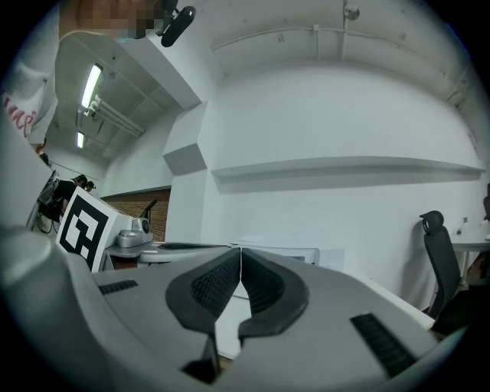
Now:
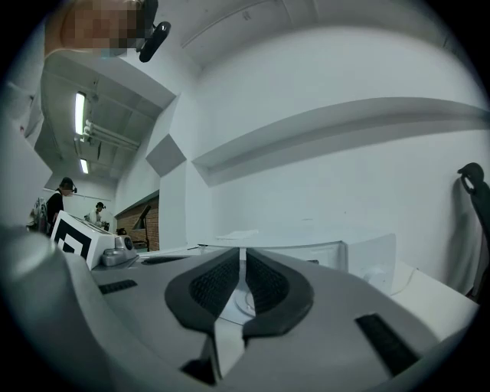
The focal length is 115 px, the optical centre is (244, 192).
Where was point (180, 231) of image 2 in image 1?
[194, 229]
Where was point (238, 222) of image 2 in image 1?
[243, 227]
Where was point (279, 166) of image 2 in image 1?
[282, 190]
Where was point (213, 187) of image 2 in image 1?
[224, 195]
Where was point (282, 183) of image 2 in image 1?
[282, 204]
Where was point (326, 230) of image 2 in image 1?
[308, 242]
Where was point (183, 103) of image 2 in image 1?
[209, 114]
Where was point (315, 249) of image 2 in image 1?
[304, 251]
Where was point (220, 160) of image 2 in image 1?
[234, 174]
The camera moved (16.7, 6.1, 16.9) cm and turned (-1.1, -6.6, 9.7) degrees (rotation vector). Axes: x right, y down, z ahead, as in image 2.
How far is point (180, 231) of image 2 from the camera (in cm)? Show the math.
Same point in image 1: (194, 229)
Lens distortion: too large to triangulate
Estimated depth ≈ 61.4 cm
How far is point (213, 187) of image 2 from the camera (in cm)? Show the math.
Same point in image 1: (224, 195)
Lens distortion: small
Corrected for the turn = (224, 195) rotated by (1.1, 6.6, -9.7) degrees = (238, 195)
Parallax in x = 238 - 213 = 25 px
Pixels from centre = 238 - 244 = -6 px
Depth = (focal length * move right - pixels from centre * move ahead) / parallax = (115 * 16.7 - (-6) * 16.9) / 25 = (1920.5 - (-101.4)) / 25 = 2021.9 / 25 = 80.9 cm
